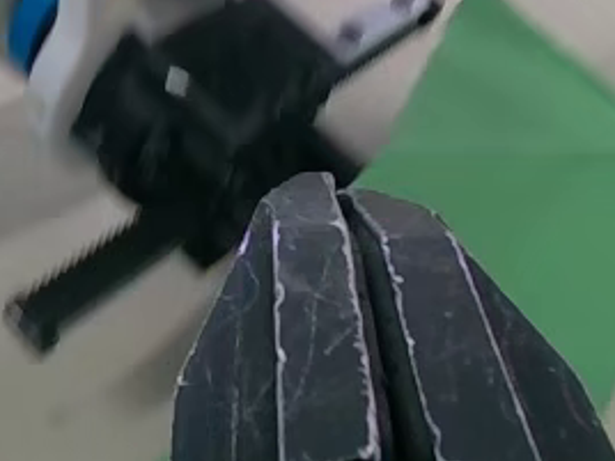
In camera coordinates, pixel (425, 306) has a depth of 7 centimetres.
From the look of it, pixel (317, 303) is 7 centimetres from the camera.
In this photo, of pixel (212, 439) and pixel (47, 336), the more distant one is pixel (47, 336).
